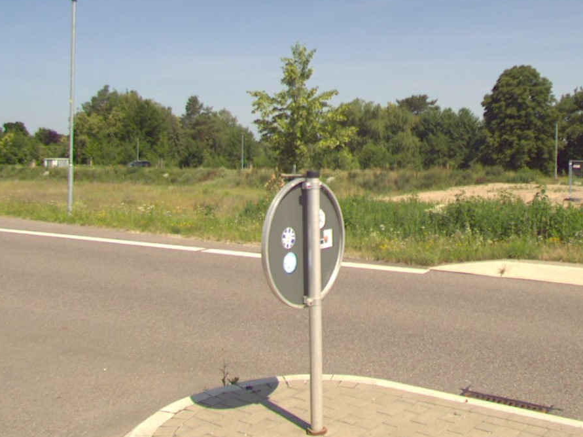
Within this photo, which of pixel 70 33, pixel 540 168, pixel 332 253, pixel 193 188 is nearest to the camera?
pixel 332 253

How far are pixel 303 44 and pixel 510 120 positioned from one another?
217 feet

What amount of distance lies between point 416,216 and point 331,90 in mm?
9158

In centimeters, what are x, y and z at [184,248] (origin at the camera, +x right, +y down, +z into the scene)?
(-165, 45, 1040)

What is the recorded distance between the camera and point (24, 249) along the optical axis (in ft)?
35.4

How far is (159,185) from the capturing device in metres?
76.0

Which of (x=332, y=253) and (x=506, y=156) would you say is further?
(x=506, y=156)

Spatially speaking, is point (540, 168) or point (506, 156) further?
point (540, 168)

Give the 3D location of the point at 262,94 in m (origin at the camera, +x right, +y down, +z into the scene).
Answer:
(-0.60, -2.52, 13.57)

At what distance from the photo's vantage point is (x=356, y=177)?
207ft

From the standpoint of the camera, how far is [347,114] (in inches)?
530

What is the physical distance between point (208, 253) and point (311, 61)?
204 inches

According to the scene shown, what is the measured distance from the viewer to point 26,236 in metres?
12.3

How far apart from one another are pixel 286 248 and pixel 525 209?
11.9 meters

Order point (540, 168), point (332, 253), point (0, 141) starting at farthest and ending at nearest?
point (540, 168)
point (0, 141)
point (332, 253)

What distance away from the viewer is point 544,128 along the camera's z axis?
71937mm

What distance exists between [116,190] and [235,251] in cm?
6167

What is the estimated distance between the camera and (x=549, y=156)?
72574 mm

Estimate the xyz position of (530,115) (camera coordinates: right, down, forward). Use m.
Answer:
(26.92, -11.16, 70.86)

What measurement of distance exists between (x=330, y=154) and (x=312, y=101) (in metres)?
1.18

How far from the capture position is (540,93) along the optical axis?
71630 mm

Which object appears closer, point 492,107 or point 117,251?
point 117,251

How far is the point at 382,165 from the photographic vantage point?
77.3 meters
